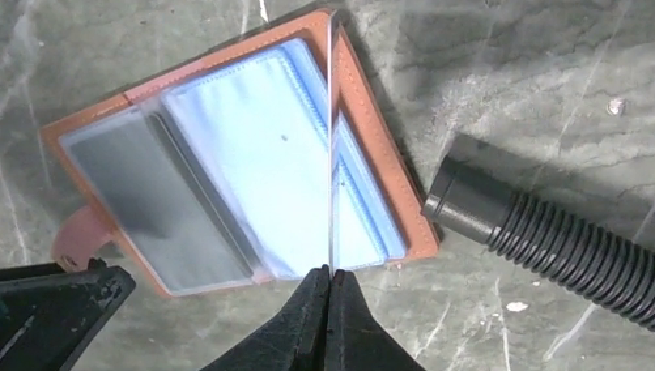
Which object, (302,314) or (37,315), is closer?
(302,314)

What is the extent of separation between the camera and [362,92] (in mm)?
197

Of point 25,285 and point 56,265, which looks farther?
point 56,265

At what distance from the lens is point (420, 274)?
0.242m

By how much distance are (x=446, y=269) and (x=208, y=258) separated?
0.109 meters

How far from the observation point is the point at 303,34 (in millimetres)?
192

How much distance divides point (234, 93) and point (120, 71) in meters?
0.057

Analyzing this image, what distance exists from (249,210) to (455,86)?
100 mm

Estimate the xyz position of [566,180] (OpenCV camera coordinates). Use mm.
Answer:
(85, -2, 197)

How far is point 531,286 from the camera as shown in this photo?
8.89 inches

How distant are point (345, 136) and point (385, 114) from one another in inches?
0.66

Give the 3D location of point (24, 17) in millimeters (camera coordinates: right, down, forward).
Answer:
(-124, -69, 239)

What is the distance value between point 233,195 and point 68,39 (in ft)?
0.301

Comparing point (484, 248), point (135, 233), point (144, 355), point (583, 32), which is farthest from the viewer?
point (144, 355)

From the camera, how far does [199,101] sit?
21.9 cm

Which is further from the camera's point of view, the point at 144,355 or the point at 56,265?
the point at 144,355

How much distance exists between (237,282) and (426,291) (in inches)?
3.48

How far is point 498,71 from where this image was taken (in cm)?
18.5

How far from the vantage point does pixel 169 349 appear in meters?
0.337

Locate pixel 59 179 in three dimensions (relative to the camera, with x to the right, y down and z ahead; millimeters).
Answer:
(-132, -3, 286)

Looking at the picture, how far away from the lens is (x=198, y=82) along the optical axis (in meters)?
0.217

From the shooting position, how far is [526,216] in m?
0.186

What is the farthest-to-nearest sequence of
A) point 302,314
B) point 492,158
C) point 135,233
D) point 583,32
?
point 135,233 → point 492,158 → point 583,32 → point 302,314
